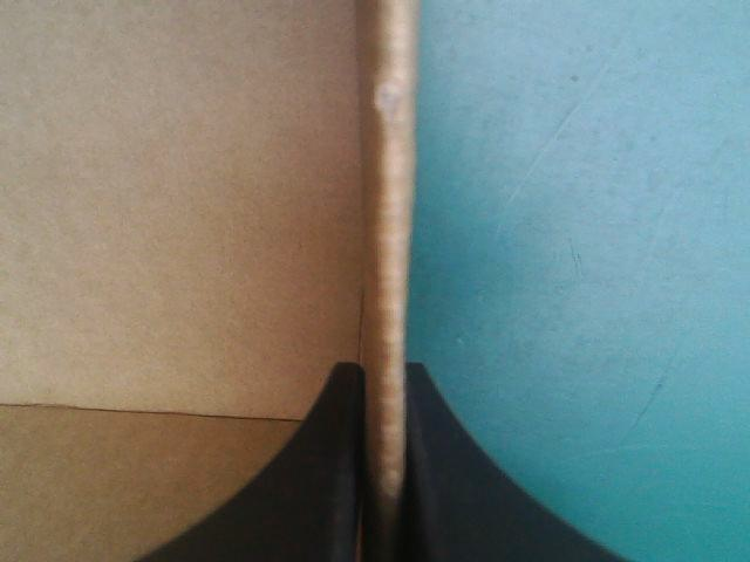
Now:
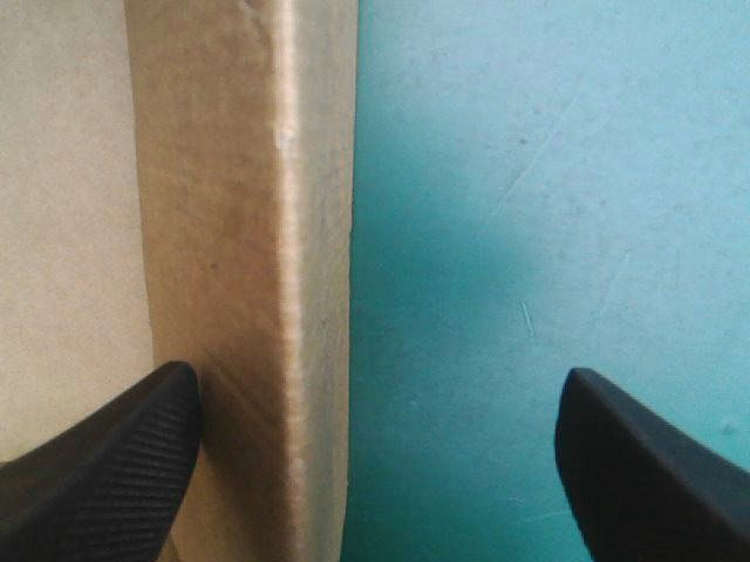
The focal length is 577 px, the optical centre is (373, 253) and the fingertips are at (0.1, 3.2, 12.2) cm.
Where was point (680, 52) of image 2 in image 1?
out of view
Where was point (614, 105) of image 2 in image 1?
[665, 41]
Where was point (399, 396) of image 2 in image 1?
[447, 333]
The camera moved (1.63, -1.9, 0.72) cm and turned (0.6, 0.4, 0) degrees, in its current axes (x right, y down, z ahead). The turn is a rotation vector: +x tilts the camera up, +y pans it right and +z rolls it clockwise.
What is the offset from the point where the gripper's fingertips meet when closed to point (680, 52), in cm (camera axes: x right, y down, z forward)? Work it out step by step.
Same point in image 1: out of view, so can't triangulate
Depth by eye ≈ 16.9 cm
Right of the camera = (x - centre x) × depth / focal length = (680 - 373) × 16.9 / 577 = 9.0 cm
Down from the camera = (y - centre y) × depth / focal length = (52 - 253) × 16.9 / 577 = -5.9 cm
Offset = (right, down, depth) - fingertips = (9.0, -5.9, 16.9) - (0.1, 3.2, 12.2) = (8.9, -9.1, 4.7) cm
If I closed now, would that point be between the fingertips? no
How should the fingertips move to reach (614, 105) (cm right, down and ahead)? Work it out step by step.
Same point in image 1: (665, 41)
Lens distortion: small
Corrected for the turn = (665, 41) rotated by (-0.6, -0.4, 0) degrees = (659, 49)
Shift in y = 49 - 105 = -56 px
Pixels from centre = 49 - 253 = -204 px
Depth = (focal length × move down - pixels from centre × move ahead) / shift = (577 × (-1.9) - (-204) × 0.72) / (-56) = (-1096.3 - (-146.88)) / (-56) = -949.42 / (-56) = 17.0 cm
Right of the camera = (x - centre x) × depth / focal length = (614 - 373) × 17.0 / 577 = 7.1 cm
Down from the camera = (y - centre y) × depth / focal length = (105 - 253) × 17.0 / 577 = -4.4 cm
Offset = (right, down, depth) - fingertips = (7.1, -4.4, 17.0) - (0.1, 3.2, 12.2) = (7.0, -7.6, 4.8) cm
If I closed now, would that point be between the fingertips? no
